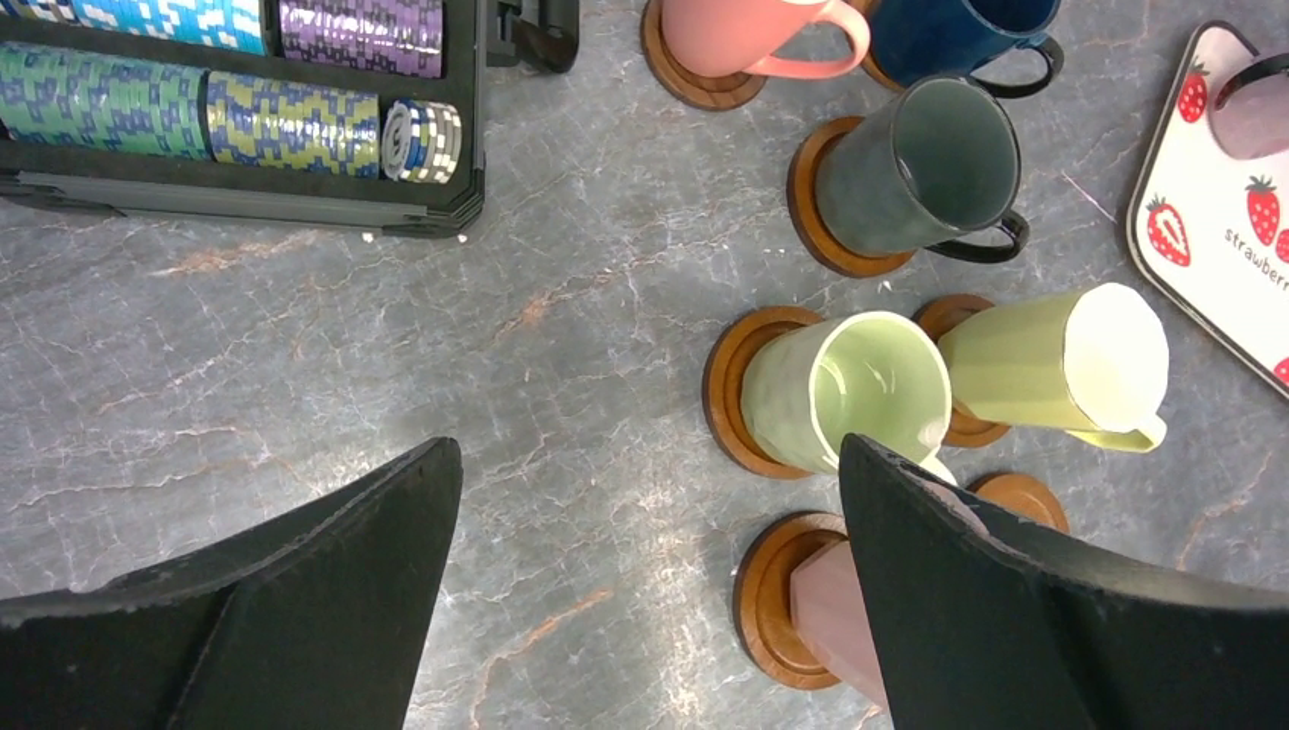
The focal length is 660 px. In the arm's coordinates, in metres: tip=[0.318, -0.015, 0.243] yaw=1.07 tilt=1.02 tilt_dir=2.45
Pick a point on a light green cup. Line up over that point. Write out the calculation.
Light green cup: pixel (847, 376)
Where the gripper would land: (526, 443)
Gap right in the picture ≈ 0.195 m
Gap up in the picture ≈ 0.040 m
Picture right, in the arm's axes = (cos(yaw), sin(yaw)) = (cos(1.07), sin(1.07)) = (0.480, 0.877)
Picture up, in the arm's axes = (-sin(yaw), cos(yaw)) = (-0.877, 0.480)
Move = gap right × picture right + gap up × picture up = 0.195 × (0.480, 0.877) + 0.040 × (-0.877, 0.480) = (0.059, 0.190) m
New position = tip + move = (0.318, -0.015) + (0.059, 0.190) = (0.377, 0.175) m
Length of the move = √(0.059² + 0.190²) = 0.199 m
Already lined up (within 0.02 m)? 0.199 ≥ 0.02, so no
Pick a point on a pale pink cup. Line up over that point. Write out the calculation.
Pale pink cup: pixel (722, 34)
Where the gripper would land: (526, 443)
Gap right in the picture ≈ 0.095 m
Gap up in the picture ≈ 0.226 m
Picture right, in the arm's axes = (cos(yaw), sin(yaw)) = (cos(1.07), sin(1.07)) = (0.480, 0.877)
Picture up, in the arm's axes = (-sin(yaw), cos(yaw)) = (-0.877, 0.480)
Move = gap right × picture right + gap up × picture up = 0.095 × (0.480, 0.877) + 0.226 × (-0.877, 0.480) = (-0.153, 0.192) m
New position = tip + move = (0.318, -0.015) + (-0.153, 0.192) = (0.165, 0.177) m
Length of the move = √((-0.153)² + 0.192²) = 0.246 m
Already lined up (within 0.02 m)? 0.246 ≥ 0.02, so no
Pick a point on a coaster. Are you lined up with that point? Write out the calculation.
Coaster: pixel (803, 533)
Where the gripper would land: (526, 443)
Gap right in the picture ≈ 0.173 m
Gap up in the picture ≈ -0.057 m
Picture right, in the arm's axes = (cos(yaw), sin(yaw)) = (cos(1.07), sin(1.07)) = (0.480, 0.877)
Picture up, in the arm's axes = (-sin(yaw), cos(yaw)) = (-0.877, 0.480)
Move = gap right × picture right + gap up × picture up = 0.173 × (0.480, 0.877) + (-0.057) × (-0.877, 0.480) = (0.133, 0.124) m
New position = tip + move = (0.318, -0.015) + (0.133, 0.124) = (0.451, 0.109) m
Length of the move = √(0.133² + 0.124²) = 0.182 m
Lined up (within 0.02 m)? 0.182 ≥ 0.02, so no
